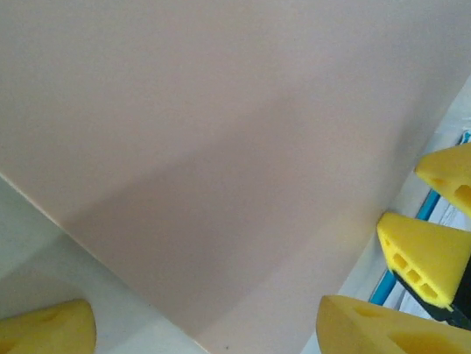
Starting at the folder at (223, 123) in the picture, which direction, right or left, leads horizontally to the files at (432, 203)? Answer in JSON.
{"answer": "right"}
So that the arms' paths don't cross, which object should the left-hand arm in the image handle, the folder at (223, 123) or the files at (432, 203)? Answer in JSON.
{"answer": "the folder"}
